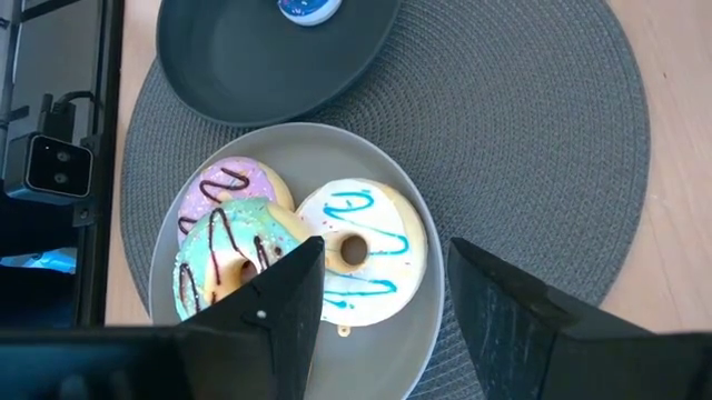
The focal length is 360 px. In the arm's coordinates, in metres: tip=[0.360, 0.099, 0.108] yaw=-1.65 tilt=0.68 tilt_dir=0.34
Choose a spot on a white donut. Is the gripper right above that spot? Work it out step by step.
White donut: at (362, 256)
Spot straight below the gripper: (426, 275)
Error right in the image ≈ -0.036 m
Error up in the image ≈ 0.011 m
Image right, in the arm's axes = (cos(yaw), sin(yaw)) = (cos(-1.65), sin(-1.65)) = (-0.079, -0.997)
Image up, in the arm's axes = (-sin(yaw), cos(yaw)) = (0.997, -0.079)
Move = error right × image right + error up × image up = -0.036 × (-0.079, -0.997) + 0.011 × (0.997, -0.079) = (0.014, 0.035) m
New position = tip + move = (0.360, 0.099) + (0.014, 0.035) = (0.374, 0.134) m
Length of the move = √(0.014² + 0.035²) = 0.038 m
Lined up (within 0.02 m)? 0.038 ≥ 0.02, so no
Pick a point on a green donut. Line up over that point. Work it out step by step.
Green donut: at (236, 261)
Spot straight below the gripper: (426, 275)
Error right in the image ≈ -0.093 m
Error up in the image ≈ 0.006 m
Image right, in the arm's axes = (cos(yaw), sin(yaw)) = (cos(-1.65), sin(-1.65)) = (-0.079, -0.997)
Image up, in the arm's axes = (-sin(yaw), cos(yaw)) = (0.997, -0.079)
Move = error right × image right + error up × image up = -0.093 × (-0.079, -0.997) + 0.006 × (0.997, -0.079) = (0.013, 0.092) m
New position = tip + move = (0.360, 0.099) + (0.013, 0.092) = (0.373, 0.191) m
Length of the move = √(0.013² + 0.092²) = 0.093 m
Already lined up (within 0.02 m)? 0.093 ≥ 0.02, so no
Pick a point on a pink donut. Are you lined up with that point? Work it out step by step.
Pink donut: at (230, 188)
Spot straight below the gripper: (426, 275)
Error right in the image ≈ -0.118 m
Error up in the image ≈ 0.054 m
Image right, in the arm's axes = (cos(yaw), sin(yaw)) = (cos(-1.65), sin(-1.65)) = (-0.079, -0.997)
Image up, in the arm's axes = (-sin(yaw), cos(yaw)) = (0.997, -0.079)
Move = error right × image right + error up × image up = -0.118 × (-0.079, -0.997) + 0.054 × (0.997, -0.079) = (0.063, 0.113) m
New position = tip + move = (0.360, 0.099) + (0.063, 0.113) = (0.423, 0.212) m
Length of the move = √(0.063² + 0.113²) = 0.129 m
Lined up (within 0.02 m)? 0.129 ≥ 0.02, so no
